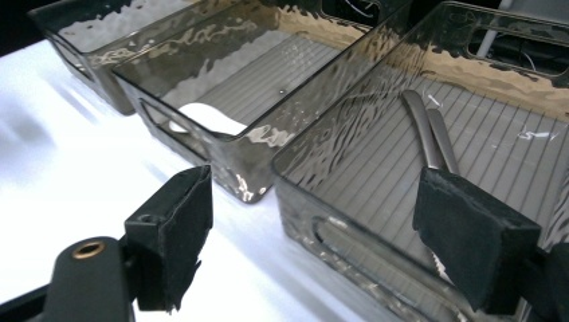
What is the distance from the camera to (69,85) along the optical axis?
37.3cm

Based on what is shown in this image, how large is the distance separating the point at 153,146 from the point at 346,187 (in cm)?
19.0

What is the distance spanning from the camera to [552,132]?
26.0 centimetres

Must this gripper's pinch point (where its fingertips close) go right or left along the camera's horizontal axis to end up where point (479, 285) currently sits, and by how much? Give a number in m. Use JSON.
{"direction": "right", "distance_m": 0.038}

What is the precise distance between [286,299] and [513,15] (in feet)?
0.983

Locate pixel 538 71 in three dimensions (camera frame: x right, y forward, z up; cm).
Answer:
(23.4, 26.6, 8.2)

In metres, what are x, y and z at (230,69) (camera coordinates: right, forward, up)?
(-0.066, 0.356, 0.112)

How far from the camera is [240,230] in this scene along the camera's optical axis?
0.729 ft

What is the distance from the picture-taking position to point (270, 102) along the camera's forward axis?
0.315 metres

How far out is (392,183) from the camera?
23.7cm

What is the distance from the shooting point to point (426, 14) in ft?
0.855

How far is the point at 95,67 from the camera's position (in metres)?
0.278

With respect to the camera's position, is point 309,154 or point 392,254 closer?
point 392,254

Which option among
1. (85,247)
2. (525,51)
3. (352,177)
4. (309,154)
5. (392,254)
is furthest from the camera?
(525,51)

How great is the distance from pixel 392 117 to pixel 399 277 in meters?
0.184

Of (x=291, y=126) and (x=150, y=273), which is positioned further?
(x=291, y=126)

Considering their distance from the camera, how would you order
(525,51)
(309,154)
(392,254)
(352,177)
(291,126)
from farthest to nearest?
1. (525,51)
2. (352,177)
3. (291,126)
4. (309,154)
5. (392,254)

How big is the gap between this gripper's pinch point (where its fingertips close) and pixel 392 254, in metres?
0.055

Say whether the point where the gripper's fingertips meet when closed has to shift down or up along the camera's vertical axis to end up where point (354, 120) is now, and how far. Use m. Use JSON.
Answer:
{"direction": "up", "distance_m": 0.040}

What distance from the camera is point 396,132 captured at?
0.895 ft

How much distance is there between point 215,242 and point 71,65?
28.9cm

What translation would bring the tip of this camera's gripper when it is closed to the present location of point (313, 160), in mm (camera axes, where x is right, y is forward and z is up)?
(12, 95, 7)

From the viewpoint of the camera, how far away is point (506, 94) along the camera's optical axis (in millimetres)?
289

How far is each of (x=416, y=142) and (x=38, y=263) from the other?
1.060ft

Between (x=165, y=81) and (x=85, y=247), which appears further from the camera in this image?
(x=165, y=81)

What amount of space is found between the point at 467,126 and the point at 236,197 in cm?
22.3

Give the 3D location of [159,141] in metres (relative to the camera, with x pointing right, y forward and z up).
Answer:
(-0.126, 0.293, 0.019)
